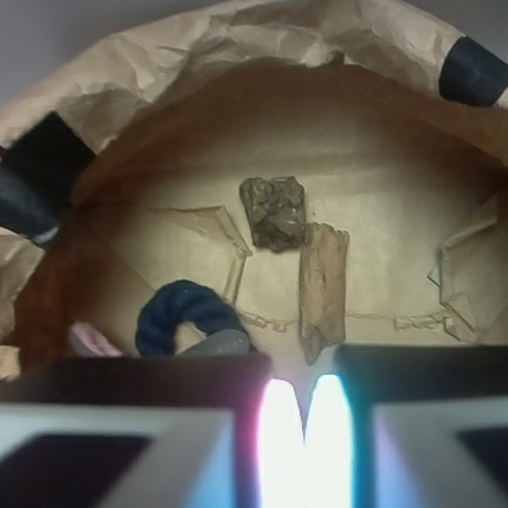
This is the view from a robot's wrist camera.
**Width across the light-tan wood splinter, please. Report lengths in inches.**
0.9 inches

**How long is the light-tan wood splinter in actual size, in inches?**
2.5 inches

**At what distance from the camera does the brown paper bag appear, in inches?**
5.1 inches

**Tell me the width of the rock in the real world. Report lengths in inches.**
1.2 inches

